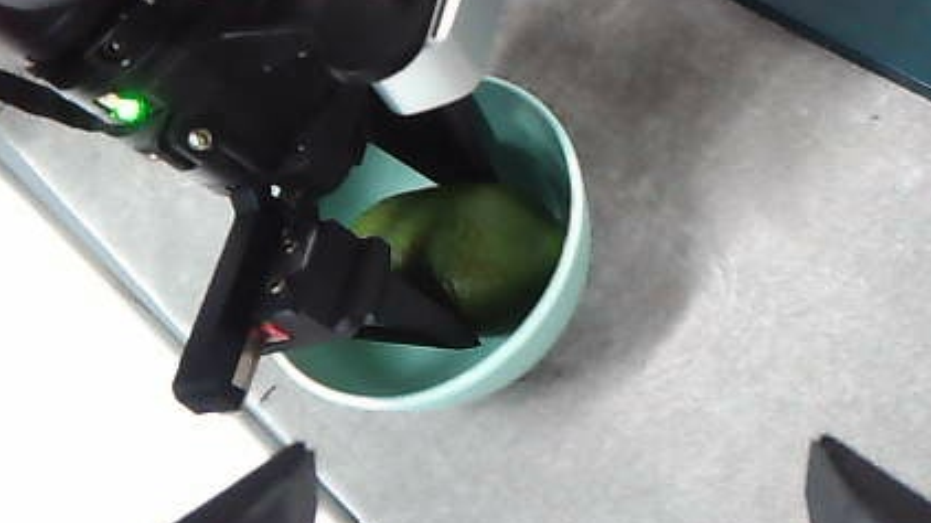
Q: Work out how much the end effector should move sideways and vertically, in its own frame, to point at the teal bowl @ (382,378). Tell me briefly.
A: Shift 5.8 cm left and 8.9 cm down.
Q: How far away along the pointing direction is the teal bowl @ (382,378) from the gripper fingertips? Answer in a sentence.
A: Along where the gripper points, the separation between its tips and the teal bowl @ (382,378) is 18.0 cm.
